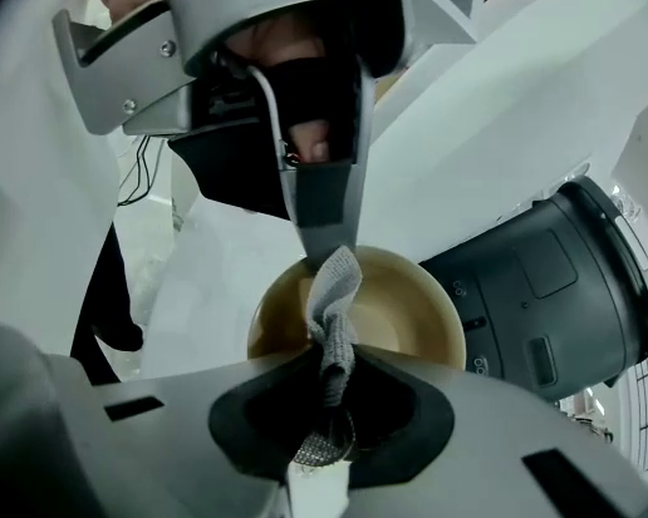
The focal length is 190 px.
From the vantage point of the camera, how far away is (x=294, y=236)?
31.3cm

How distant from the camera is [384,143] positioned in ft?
1.189

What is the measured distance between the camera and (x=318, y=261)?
11.0 centimetres

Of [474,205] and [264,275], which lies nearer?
[264,275]

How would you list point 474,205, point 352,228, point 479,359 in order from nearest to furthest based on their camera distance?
point 352,228 < point 474,205 < point 479,359

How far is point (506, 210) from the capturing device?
293 millimetres

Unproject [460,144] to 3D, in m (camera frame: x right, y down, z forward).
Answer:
(0.189, -0.161, 0.204)

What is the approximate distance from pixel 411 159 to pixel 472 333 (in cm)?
47.1

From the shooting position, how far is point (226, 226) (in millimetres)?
246

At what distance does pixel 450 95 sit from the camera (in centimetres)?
22.8

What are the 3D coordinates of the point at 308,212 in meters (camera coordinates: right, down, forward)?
(-0.006, -0.018, 0.072)

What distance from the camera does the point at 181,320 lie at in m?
0.178

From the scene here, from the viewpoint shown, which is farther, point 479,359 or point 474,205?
point 479,359

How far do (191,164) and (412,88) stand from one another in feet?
3.879

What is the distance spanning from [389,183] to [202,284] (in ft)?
1.081

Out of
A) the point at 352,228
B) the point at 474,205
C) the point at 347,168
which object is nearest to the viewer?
the point at 347,168

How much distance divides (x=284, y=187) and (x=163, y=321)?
8.30 inches

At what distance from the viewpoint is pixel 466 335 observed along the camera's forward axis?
1.403 feet

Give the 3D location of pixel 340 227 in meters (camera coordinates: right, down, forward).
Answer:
(0.007, -0.014, 0.081)

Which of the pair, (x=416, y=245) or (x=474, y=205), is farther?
(x=416, y=245)

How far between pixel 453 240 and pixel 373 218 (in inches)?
8.71

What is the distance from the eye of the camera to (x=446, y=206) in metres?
0.303

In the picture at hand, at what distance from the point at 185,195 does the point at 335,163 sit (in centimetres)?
80.3
